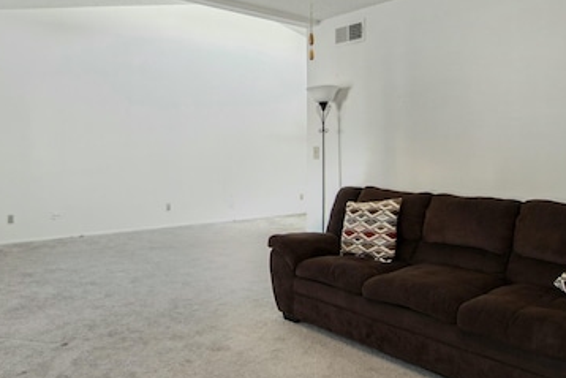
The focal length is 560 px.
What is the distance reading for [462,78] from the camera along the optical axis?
407 centimetres

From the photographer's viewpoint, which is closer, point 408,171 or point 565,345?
point 565,345

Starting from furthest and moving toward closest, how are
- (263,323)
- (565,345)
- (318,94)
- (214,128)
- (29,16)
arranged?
(214,128) → (29,16) → (318,94) → (263,323) → (565,345)

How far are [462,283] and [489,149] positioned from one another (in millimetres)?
1214

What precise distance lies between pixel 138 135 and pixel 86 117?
76cm

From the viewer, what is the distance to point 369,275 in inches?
134

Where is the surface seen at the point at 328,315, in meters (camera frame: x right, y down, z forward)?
(0.27, 0.77, 3.59)

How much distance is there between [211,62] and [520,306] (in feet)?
20.2

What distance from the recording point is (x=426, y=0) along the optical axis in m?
4.25

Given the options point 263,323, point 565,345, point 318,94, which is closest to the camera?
point 565,345

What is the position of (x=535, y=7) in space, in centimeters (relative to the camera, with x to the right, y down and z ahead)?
(161, -117, 362)

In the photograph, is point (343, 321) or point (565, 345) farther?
point (343, 321)

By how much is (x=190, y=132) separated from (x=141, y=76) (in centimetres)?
107

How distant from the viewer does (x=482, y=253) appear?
3.53 meters

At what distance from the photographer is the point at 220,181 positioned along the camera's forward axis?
8.29 metres

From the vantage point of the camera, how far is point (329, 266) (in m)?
3.59

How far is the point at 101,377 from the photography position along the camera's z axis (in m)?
2.98

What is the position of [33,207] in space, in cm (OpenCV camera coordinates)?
(-306, 23, 663)

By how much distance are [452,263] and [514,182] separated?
0.73m

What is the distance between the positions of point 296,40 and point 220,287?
206 inches

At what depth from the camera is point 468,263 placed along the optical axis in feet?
11.7

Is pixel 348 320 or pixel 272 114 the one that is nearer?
pixel 348 320

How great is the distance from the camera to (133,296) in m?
4.45
